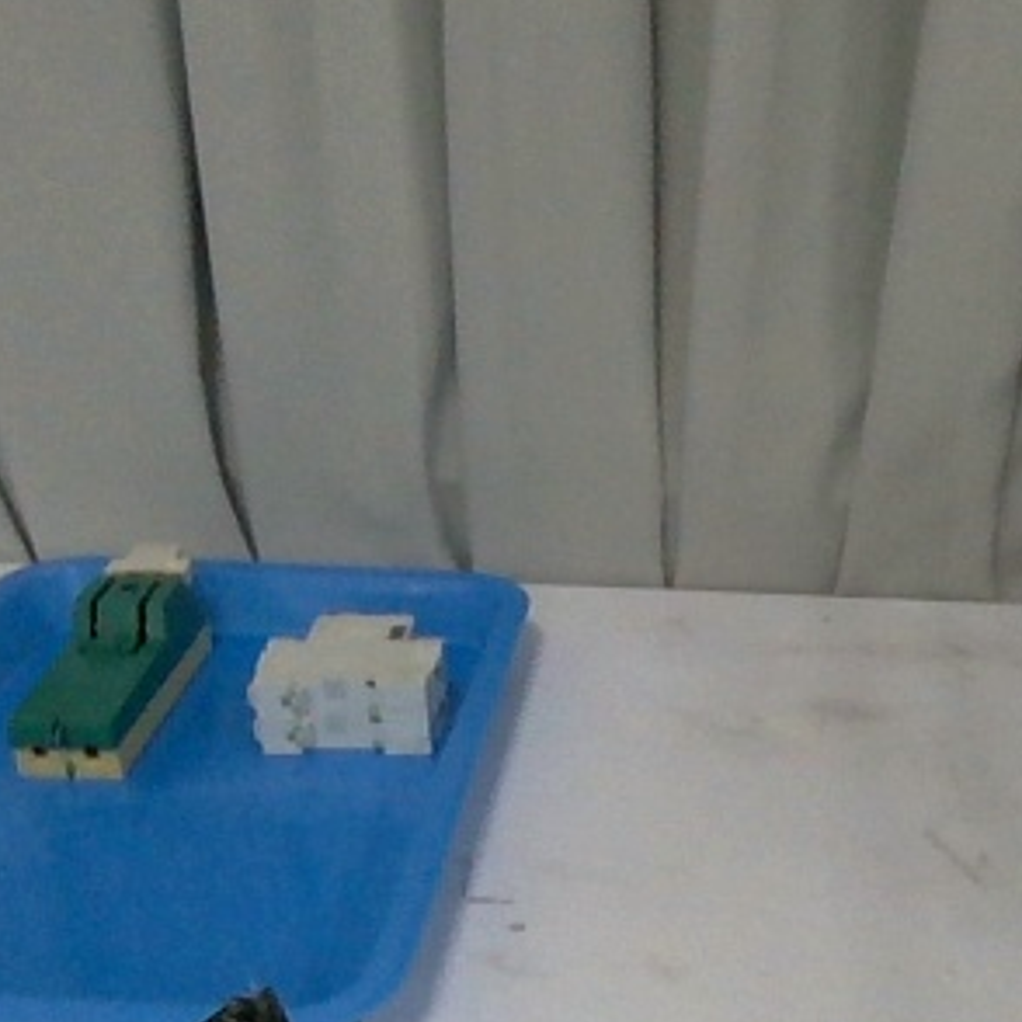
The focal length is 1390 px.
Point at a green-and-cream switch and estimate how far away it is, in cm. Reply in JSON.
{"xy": [106, 676], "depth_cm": 60.3}
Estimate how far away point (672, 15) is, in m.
0.59
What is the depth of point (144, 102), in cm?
61.1
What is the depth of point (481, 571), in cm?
75.2
